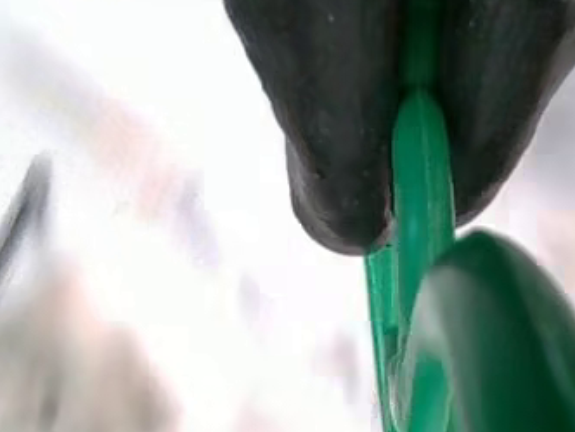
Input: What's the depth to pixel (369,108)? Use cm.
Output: 6.9 cm
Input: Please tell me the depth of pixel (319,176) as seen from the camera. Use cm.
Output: 7.6 cm
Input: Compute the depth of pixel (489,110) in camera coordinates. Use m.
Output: 0.064 m
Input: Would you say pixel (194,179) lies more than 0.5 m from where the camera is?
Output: yes
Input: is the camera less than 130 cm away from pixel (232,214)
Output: yes
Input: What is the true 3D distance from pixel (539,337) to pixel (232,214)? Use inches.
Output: 34.8 in
